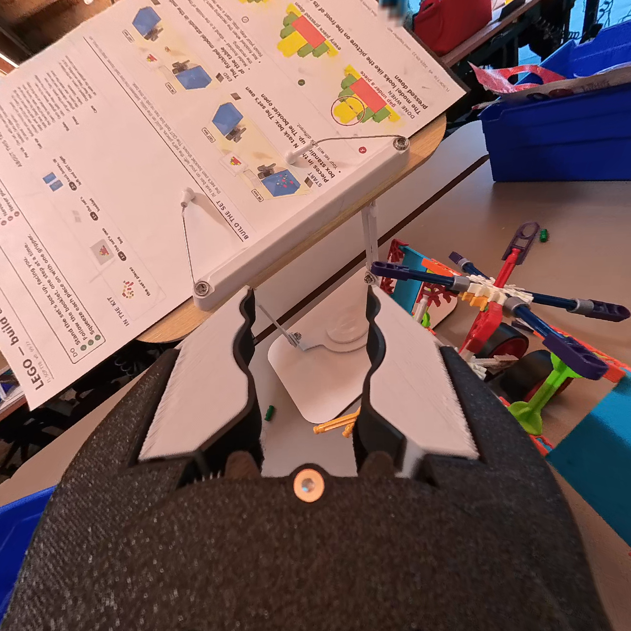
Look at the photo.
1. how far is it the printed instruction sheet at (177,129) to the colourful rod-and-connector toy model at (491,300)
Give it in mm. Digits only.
289
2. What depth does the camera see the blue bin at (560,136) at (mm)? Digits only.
348
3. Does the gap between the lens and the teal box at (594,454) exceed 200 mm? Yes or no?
No
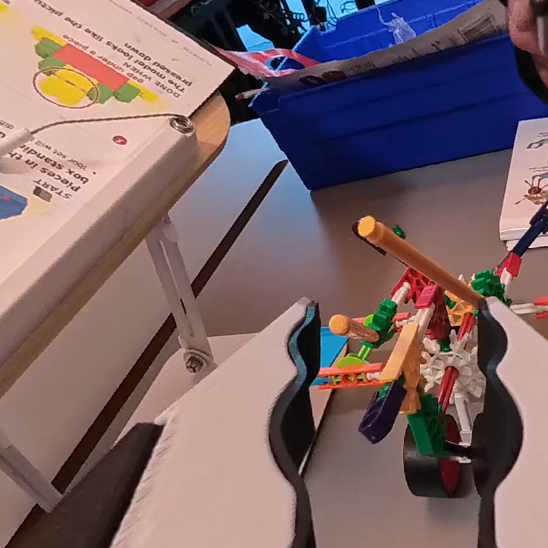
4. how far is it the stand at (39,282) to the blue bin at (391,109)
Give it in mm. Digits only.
377
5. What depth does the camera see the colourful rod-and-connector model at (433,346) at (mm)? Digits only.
219
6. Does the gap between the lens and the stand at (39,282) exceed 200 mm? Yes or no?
Yes
